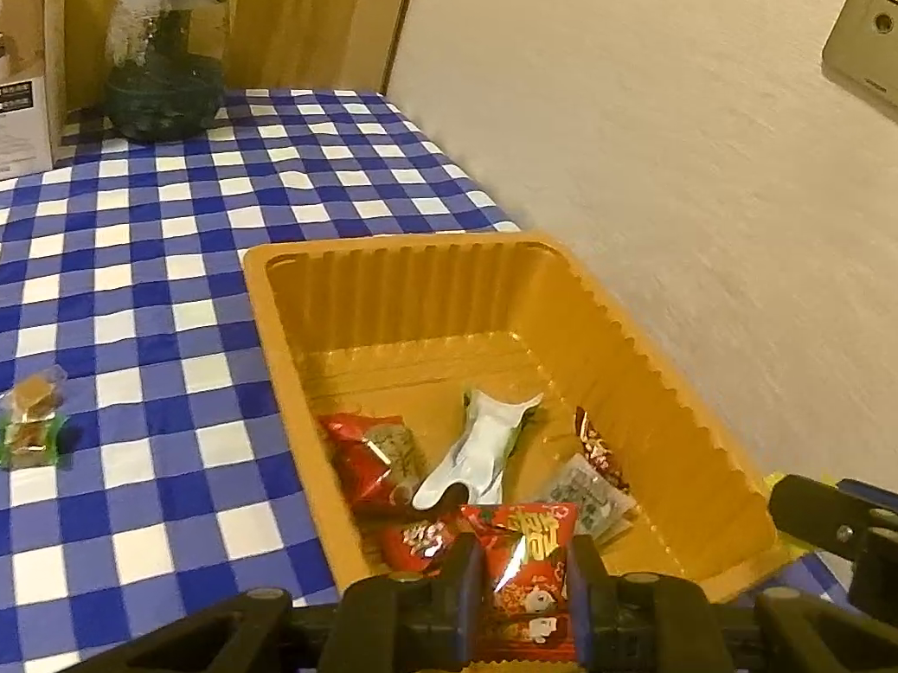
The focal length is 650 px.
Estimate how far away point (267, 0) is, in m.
0.57
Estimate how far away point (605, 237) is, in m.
0.49
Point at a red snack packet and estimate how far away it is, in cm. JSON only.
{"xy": [378, 463], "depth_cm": 30.0}
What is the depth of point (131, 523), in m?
0.27
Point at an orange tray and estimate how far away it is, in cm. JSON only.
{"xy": [402, 322], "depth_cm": 40.7}
